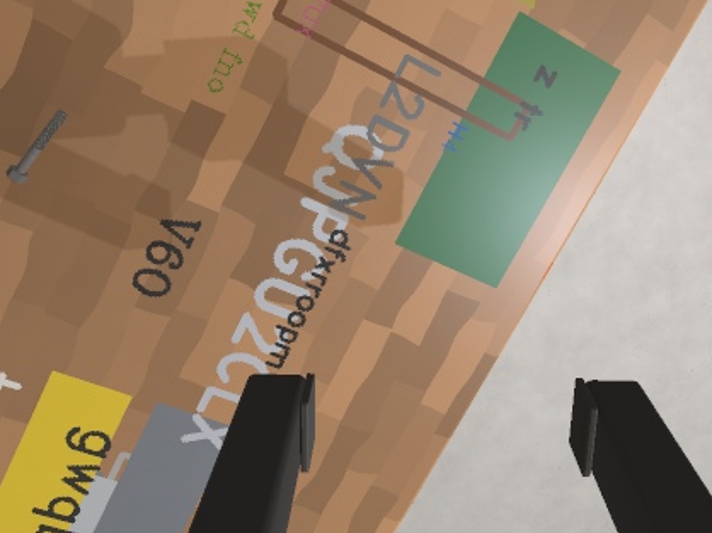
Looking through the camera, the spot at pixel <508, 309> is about 10.1 in away.
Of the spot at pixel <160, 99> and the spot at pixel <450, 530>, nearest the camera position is the spot at pixel <160, 99>.
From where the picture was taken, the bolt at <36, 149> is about 8.4 in away.
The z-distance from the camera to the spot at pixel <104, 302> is 9.3 in.
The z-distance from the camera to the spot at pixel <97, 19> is 8.1 in.
